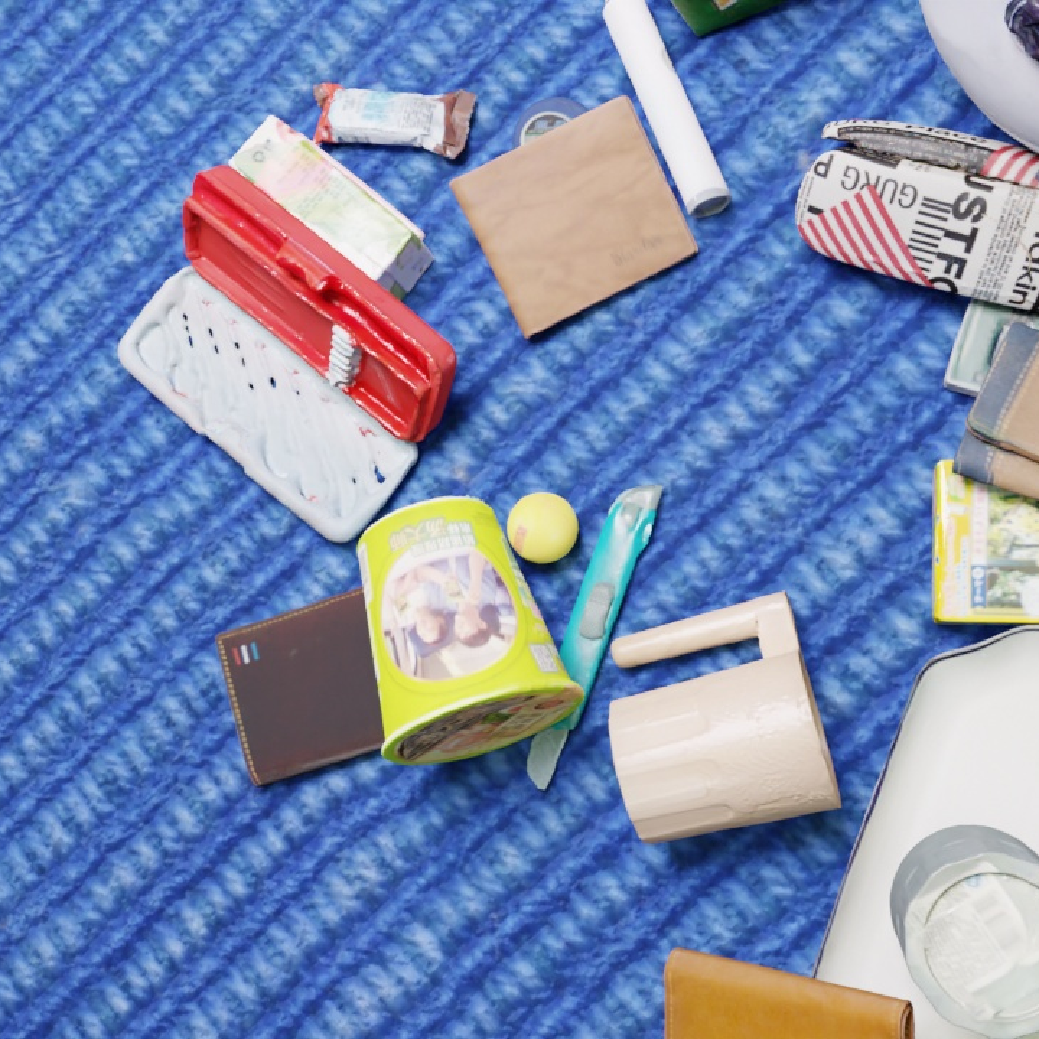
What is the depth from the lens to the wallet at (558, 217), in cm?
76.6
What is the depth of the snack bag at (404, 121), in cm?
81.1
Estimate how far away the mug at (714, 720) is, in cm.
70.5
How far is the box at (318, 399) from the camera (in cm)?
79.0
